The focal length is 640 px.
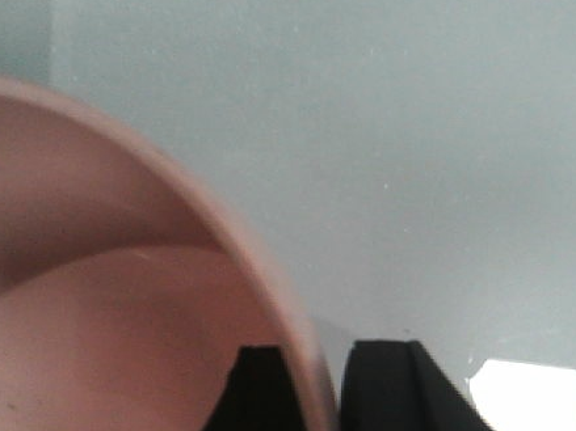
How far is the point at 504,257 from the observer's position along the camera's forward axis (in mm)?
194

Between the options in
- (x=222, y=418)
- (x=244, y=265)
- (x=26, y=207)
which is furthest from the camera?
(x=244, y=265)

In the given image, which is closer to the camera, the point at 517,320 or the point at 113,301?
the point at 113,301

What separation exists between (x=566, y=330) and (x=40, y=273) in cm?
14.8

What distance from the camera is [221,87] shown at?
0.672ft

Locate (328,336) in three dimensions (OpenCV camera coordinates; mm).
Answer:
(13, 37, 200)

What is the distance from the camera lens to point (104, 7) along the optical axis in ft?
0.699

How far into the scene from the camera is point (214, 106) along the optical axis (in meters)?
0.205

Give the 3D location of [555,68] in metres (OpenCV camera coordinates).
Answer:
(0.080, -0.044, 0.191)

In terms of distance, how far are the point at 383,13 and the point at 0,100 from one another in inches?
4.63

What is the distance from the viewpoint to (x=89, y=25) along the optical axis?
0.214m

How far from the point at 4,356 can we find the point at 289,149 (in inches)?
3.83

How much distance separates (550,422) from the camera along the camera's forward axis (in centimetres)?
19.2

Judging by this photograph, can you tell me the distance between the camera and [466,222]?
7.68 inches

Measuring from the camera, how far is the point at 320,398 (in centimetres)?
9.4

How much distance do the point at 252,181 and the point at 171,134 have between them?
30mm

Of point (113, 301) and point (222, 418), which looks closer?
point (222, 418)

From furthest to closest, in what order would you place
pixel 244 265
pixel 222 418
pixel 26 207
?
pixel 244 265
pixel 26 207
pixel 222 418

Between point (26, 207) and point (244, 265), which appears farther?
point (244, 265)

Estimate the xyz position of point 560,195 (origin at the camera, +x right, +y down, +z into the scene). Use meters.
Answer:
(0.082, -0.006, 0.191)

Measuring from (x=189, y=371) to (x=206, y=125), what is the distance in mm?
84

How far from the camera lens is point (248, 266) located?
0.618ft
